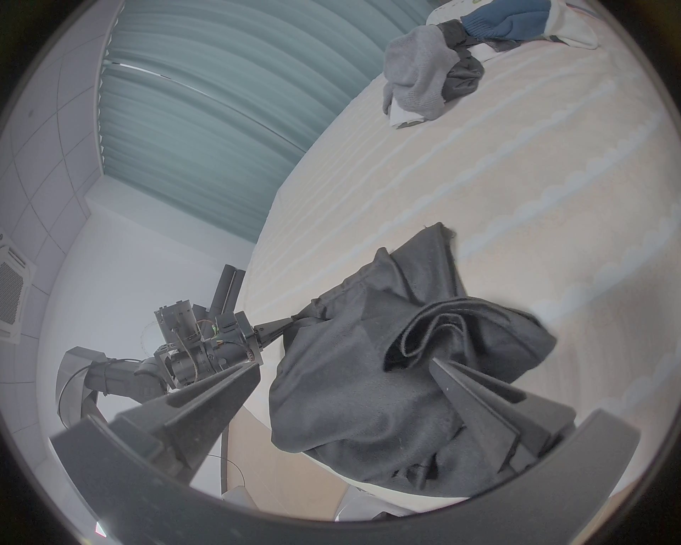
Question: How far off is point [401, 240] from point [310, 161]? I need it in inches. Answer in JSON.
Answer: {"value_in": 35.1}

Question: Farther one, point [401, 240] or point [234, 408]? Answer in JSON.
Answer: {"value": "point [401, 240]"}

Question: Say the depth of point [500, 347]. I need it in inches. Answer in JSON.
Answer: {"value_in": 3.4}

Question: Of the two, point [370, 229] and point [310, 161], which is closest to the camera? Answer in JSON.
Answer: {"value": "point [370, 229]"}

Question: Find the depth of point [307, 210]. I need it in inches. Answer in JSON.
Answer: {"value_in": 20.7}

